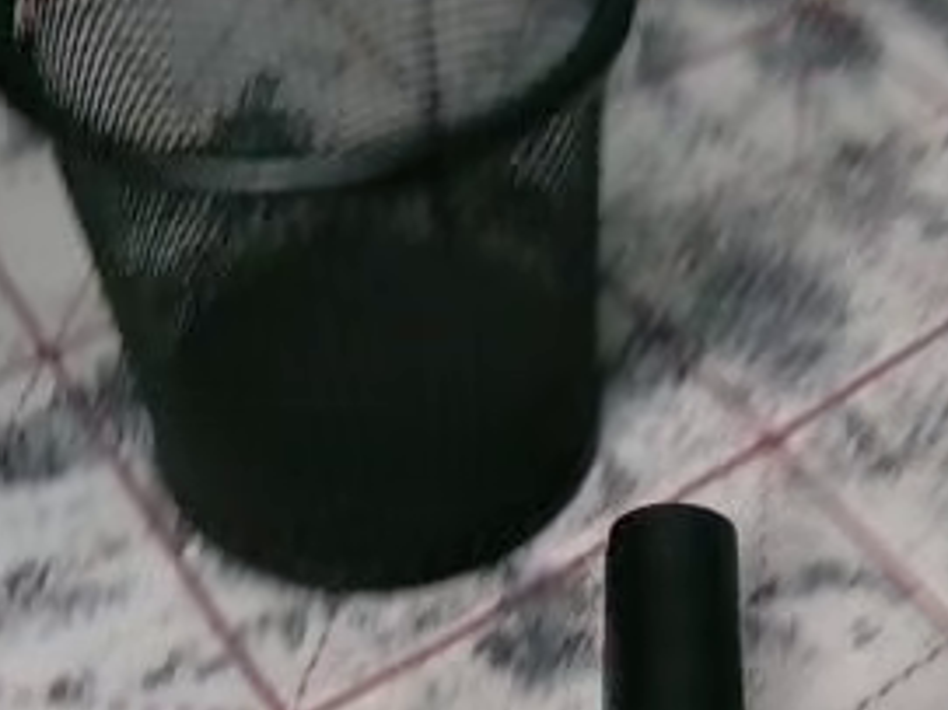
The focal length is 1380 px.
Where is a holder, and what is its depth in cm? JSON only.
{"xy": [323, 176], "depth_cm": 16.2}
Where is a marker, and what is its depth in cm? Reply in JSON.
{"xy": [673, 666], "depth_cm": 16.7}
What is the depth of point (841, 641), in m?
0.233
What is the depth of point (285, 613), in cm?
23.4
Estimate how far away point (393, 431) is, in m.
0.209
